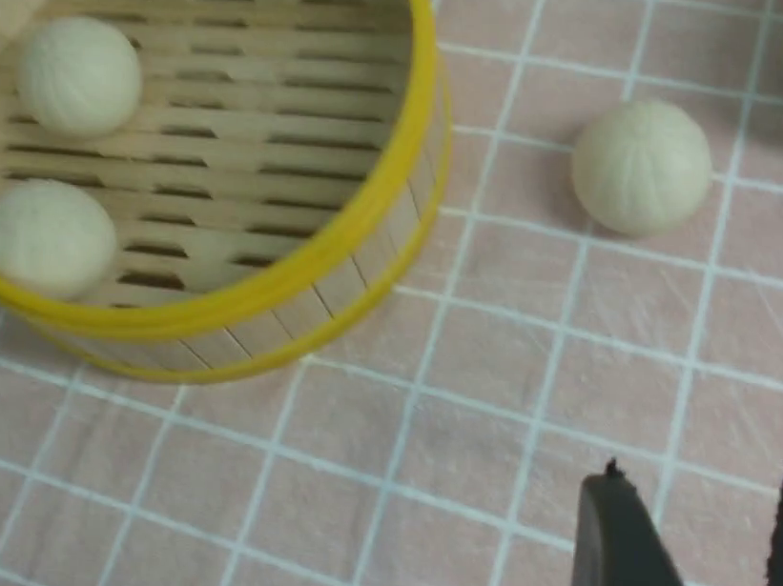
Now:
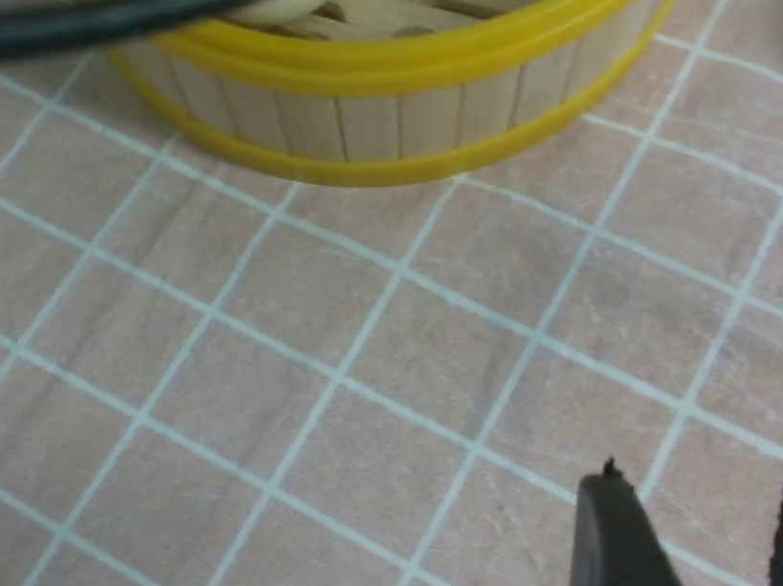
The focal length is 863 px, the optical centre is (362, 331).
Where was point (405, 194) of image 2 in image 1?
[268, 382]
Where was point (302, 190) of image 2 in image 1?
[188, 391]
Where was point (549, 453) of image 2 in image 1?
[411, 584]
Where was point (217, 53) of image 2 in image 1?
[83, 334]
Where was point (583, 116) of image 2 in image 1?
[394, 288]
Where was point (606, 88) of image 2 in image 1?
[408, 266]
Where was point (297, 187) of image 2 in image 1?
[183, 390]
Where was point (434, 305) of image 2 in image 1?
[302, 472]
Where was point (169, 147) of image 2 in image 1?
[79, 375]
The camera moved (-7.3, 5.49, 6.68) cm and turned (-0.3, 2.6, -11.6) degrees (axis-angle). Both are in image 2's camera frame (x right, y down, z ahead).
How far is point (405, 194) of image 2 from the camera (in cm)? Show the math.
Match in image 1: (268, 382)
Lens distortion: small
With the camera's turn undone = (268, 382) rotated by (0.3, -2.6, 11.6) degrees = (220, 354)
Shift in x = 220 - 405 = -185 px
Pixels from centre = 220 - 362 = -142 px
Depth = (focal length * move right - pixels from centre * move ahead) / shift = (863 * (-7.3) - (-142) * 6.68) / (-185) = (-6299.9 - (-948.56)) / (-185) = -5351.34 / (-185) = 28.9 cm
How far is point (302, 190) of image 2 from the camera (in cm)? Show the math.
Match in image 1: (188, 391)
Lens distortion: small
With the camera's turn undone = (188, 391) rotated by (0.3, -2.6, 11.6) degrees = (139, 347)
Shift in x = 139 - 302 = -163 px
Pixels from centre = 139 - 362 = -223 px
Depth = (focal length * move right - pixels from centre * move ahead) / shift = (863 * (-7.3) - (-223) * 6.68) / (-163) = (-6299.9 - (-1489.64)) / (-163) = -4810.26 / (-163) = 29.5 cm
